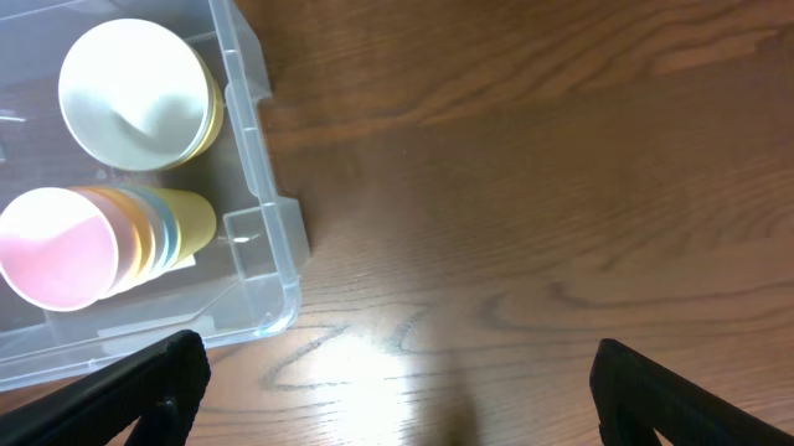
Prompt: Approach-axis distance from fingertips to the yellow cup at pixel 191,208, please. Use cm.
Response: About 24.7 cm

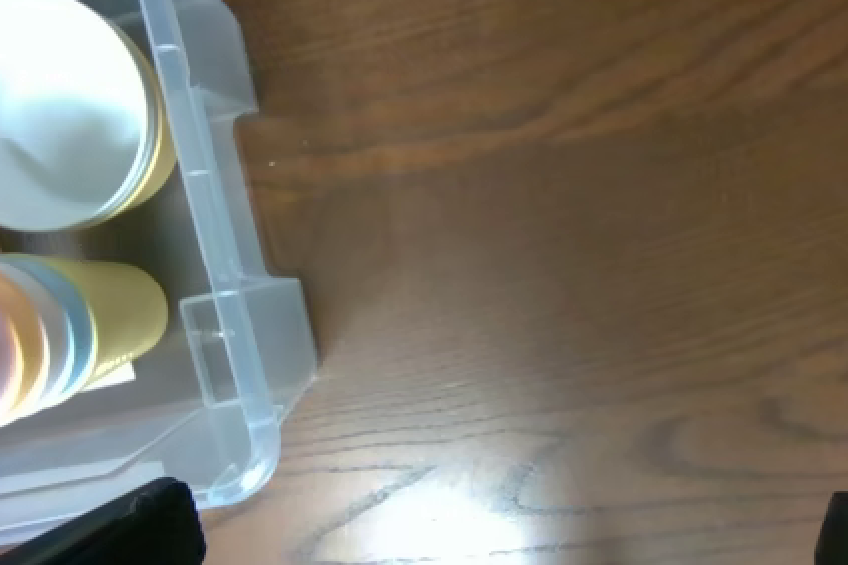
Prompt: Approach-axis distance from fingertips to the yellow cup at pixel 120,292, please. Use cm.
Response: About 24.4 cm

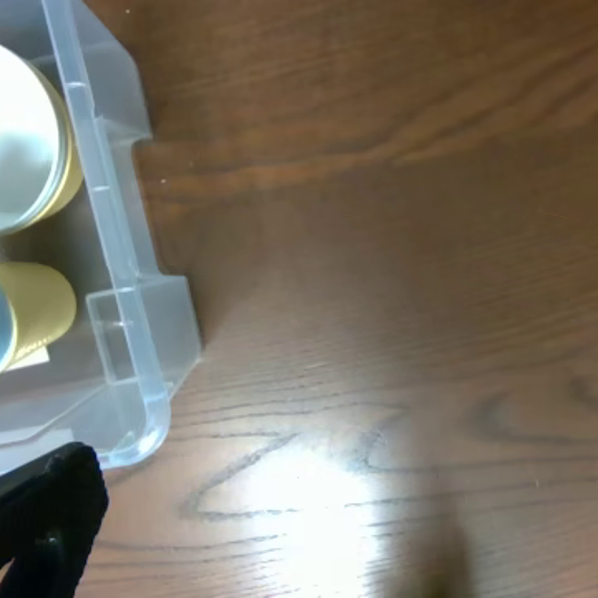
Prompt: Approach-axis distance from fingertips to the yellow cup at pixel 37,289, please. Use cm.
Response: About 24.2 cm

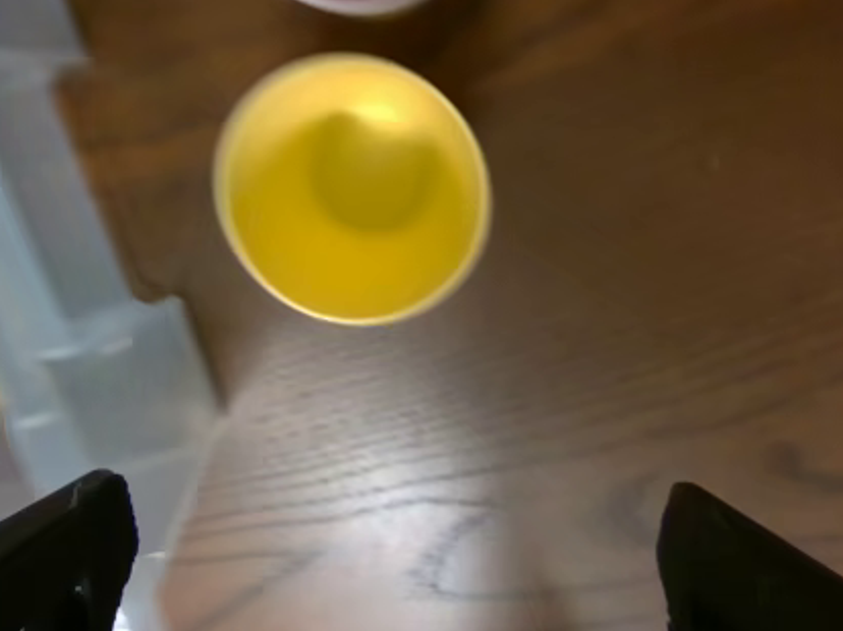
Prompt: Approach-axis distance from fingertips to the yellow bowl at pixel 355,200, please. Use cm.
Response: About 18.2 cm

